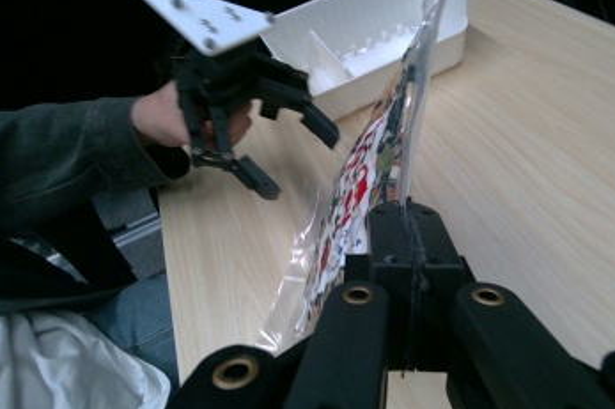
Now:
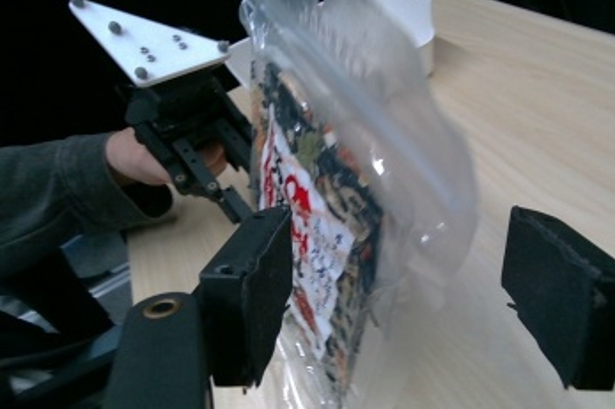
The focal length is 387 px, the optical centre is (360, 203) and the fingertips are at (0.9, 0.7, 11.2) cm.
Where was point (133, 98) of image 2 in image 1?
[179, 69]
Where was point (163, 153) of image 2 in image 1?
[192, 118]
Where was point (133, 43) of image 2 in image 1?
[193, 15]
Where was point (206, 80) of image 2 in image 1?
[250, 51]
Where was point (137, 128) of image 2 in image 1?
[182, 94]
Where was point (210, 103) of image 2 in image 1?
[245, 74]
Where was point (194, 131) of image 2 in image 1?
[231, 100]
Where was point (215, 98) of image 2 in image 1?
[252, 68]
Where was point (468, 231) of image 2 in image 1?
[486, 221]
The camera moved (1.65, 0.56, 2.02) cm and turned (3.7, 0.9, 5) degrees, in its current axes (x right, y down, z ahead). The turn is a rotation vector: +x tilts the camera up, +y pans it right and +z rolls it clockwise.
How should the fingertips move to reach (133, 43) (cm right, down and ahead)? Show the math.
Same point in image 1: (193, 15)
Lens distortion: small
Corrected for the turn = (193, 15) rotated by (-3.7, -0.9, -5) degrees = (176, 59)
Disparity in x = 176 - 133 = 43 px
Pixels from centre = 176 - 360 = -184 px
Depth = (focal length × move right - pixels from centre × move ahead) / disparity = (387 × 1.65 - (-184) × 2.02) / 43 = (638.55 - (-371.68)) / 43 = 1010.23 / 43 = 23.5 cm
Right of the camera ≈ -14.0 cm
Down from the camera ≈ -9.8 cm
Offset = (right, down, depth) - fingertips = (-14.0, -9.8, 23.5) - (0.9, 0.7, 11.2) = (-14.9, -10.5, 12.3) cm
Would closing now pinch that exact spot? no
